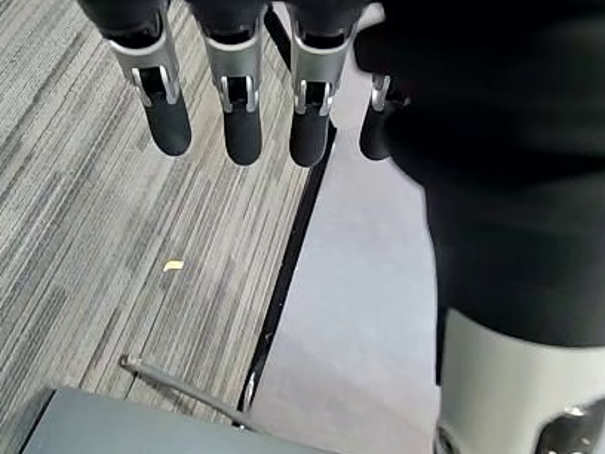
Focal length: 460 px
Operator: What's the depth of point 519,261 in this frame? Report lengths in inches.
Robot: 2.4 in
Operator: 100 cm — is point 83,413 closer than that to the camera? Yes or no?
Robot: yes
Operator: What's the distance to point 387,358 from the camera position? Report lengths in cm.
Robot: 108.1 cm
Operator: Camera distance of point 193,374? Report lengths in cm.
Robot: 101.0 cm
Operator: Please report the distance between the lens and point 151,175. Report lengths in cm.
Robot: 94.2 cm
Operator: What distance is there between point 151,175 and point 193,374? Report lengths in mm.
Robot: 443 mm
